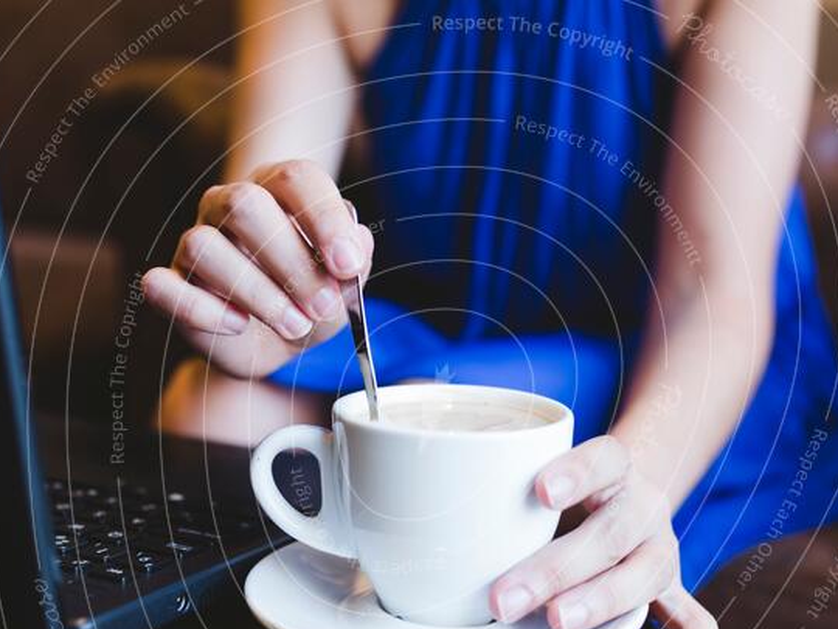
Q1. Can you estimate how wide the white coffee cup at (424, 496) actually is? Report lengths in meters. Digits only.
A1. 0.088

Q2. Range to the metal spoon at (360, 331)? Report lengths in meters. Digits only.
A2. 0.613

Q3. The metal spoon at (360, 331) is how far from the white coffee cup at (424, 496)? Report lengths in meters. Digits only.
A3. 0.141

